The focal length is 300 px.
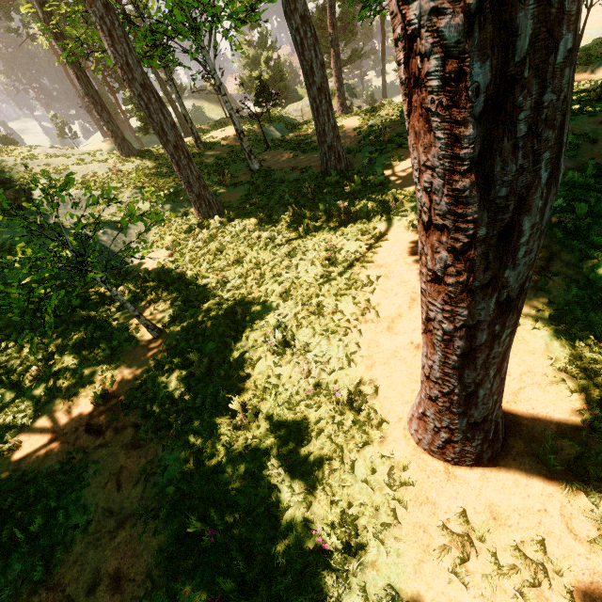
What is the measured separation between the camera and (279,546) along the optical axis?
4.58 m

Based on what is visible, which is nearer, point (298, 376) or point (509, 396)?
point (509, 396)

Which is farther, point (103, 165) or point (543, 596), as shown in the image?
point (103, 165)

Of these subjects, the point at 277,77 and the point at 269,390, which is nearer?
the point at 269,390

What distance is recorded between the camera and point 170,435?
6.59 m

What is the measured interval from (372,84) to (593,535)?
9709cm

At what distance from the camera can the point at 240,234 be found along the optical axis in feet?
41.0

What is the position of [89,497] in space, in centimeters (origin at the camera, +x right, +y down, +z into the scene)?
(-427, 397, 609)

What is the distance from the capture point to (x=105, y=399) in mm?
8023

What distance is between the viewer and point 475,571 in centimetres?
380

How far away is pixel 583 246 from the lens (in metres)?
6.30

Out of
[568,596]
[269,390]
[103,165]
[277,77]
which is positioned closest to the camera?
[568,596]

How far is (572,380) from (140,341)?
10.4 meters

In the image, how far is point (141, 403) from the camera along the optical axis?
748 cm

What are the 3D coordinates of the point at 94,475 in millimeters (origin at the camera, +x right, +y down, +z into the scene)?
(-4418, 3734, 6441)

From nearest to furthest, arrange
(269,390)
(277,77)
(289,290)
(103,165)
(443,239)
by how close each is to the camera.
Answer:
(443,239) → (269,390) → (289,290) → (103,165) → (277,77)

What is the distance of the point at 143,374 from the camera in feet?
27.2

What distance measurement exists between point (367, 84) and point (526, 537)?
322 feet

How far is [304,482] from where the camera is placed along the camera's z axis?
5.11 metres

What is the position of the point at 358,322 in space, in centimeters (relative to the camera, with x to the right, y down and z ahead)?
(141, 51, 732)

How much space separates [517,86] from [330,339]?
611cm

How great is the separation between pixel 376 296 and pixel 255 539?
5.61m

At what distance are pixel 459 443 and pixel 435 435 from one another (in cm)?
31
